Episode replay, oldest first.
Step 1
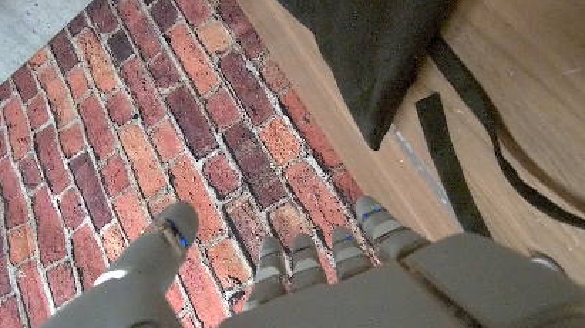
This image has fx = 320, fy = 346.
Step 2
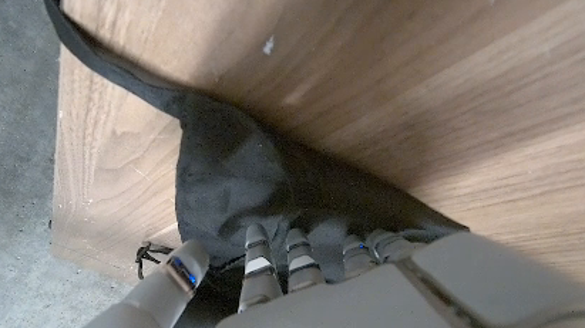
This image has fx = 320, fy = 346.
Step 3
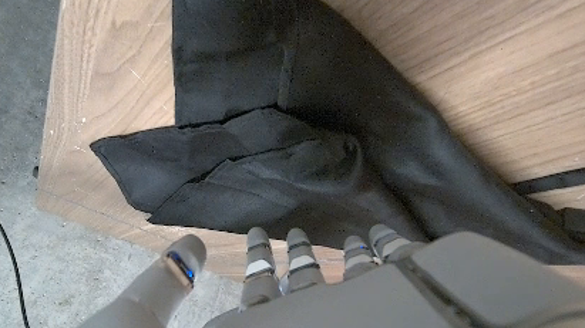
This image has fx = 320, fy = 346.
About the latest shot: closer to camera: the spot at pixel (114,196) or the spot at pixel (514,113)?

The spot at pixel (514,113)

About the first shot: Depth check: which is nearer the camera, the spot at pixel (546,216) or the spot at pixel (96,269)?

The spot at pixel (546,216)

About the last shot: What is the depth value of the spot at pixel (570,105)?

~20.3 cm

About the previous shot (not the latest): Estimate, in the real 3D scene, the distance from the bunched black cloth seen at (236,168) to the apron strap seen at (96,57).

~7.1 cm

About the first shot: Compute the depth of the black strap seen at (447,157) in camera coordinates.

~26.7 cm

